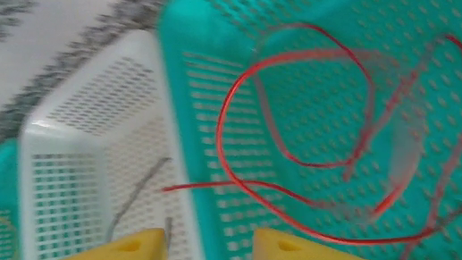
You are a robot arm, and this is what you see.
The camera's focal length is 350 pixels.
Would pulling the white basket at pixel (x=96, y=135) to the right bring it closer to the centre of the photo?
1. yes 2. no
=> 1
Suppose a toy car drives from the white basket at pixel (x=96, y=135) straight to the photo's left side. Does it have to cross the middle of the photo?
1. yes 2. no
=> 2
